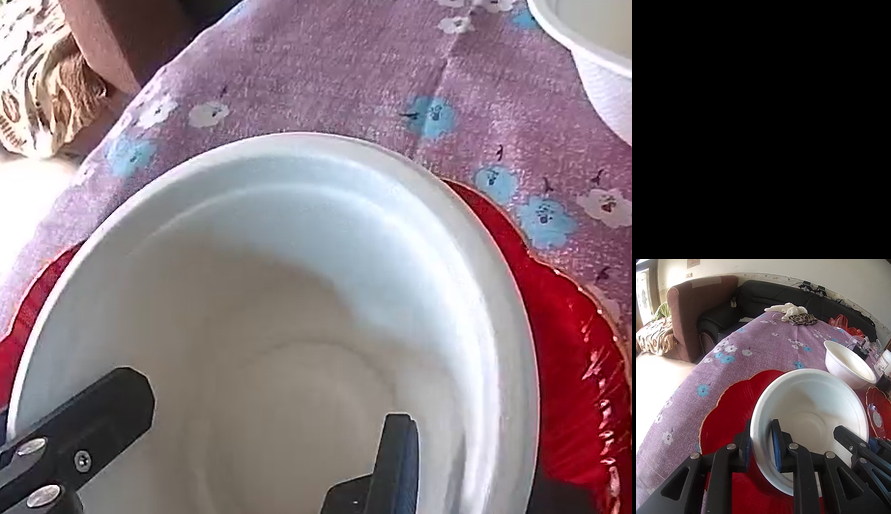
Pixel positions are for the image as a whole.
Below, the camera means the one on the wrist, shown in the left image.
Question: From the viewpoint of this shot, is the purple flowered tablecloth at x=363, y=46 under 60 centimeters away?
Answer: Yep.

Question: is the camera less than 20 centimeters away from pixel x=153, y=505
Answer: Yep.

Question: Please compare pixel x=270, y=165 and pixel x=245, y=81 and say which is nearer to the camera.
Answer: Pixel x=270, y=165.

Question: What is the distance between the camera and pixel x=183, y=283?
Answer: 15.9 centimeters.

Question: Let me know the depth of pixel x=498, y=446.
Answer: 8.4 centimeters.

Question: How far away does pixel x=471, y=300 sit from the point where this was shot?
Answer: 10.0 centimeters.

